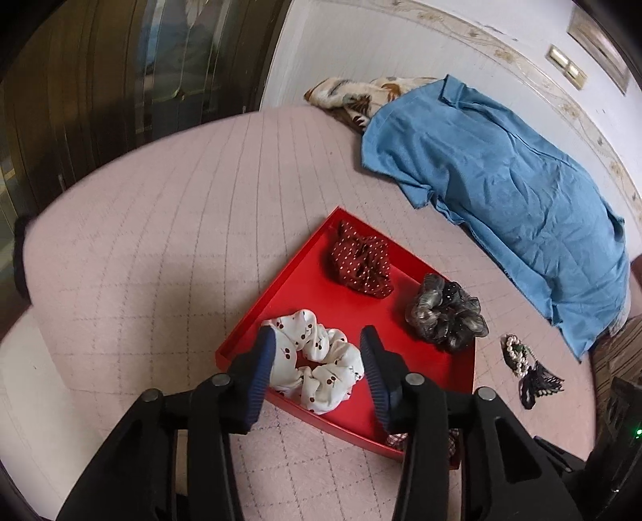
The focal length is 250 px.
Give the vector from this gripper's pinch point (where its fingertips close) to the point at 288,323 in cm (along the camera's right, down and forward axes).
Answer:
(-2.4, 0.7, 5.7)

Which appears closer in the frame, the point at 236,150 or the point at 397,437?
the point at 397,437

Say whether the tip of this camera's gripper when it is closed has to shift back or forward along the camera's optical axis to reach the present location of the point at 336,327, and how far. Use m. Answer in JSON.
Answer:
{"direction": "forward", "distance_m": 0.106}

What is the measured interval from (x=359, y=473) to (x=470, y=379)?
0.501 feet

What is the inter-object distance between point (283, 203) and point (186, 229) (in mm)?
139

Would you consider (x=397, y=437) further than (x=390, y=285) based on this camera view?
No

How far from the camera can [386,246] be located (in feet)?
0.985

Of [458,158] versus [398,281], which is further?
[458,158]

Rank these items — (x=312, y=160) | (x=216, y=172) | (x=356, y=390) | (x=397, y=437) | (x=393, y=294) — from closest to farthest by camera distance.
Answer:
(x=397, y=437) → (x=356, y=390) → (x=393, y=294) → (x=216, y=172) → (x=312, y=160)

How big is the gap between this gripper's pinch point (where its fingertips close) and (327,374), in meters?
0.055

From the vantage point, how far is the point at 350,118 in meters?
0.572

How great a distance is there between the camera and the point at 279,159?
1.350 feet

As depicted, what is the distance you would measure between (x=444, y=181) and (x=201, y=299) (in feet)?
1.763

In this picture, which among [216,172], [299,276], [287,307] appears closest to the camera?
[287,307]

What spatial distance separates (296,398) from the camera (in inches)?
6.25

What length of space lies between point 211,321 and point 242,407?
0.497ft

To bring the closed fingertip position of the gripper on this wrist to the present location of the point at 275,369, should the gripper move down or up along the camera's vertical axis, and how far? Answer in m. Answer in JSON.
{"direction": "down", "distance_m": 0.031}

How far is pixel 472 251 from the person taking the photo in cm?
45.7

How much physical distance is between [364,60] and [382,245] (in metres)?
0.836

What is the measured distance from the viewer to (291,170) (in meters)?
0.400

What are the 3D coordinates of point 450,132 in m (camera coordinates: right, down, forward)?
(0.339, -0.351, 0.499)

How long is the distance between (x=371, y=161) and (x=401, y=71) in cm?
52.7

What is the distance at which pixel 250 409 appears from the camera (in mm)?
66

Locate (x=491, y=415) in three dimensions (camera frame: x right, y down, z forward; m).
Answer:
(0.053, 0.045, 0.052)

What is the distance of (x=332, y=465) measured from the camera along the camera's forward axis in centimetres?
15.3

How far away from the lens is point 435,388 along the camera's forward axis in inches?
2.70

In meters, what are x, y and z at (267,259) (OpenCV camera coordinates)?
(-0.056, -0.010, 0.263)
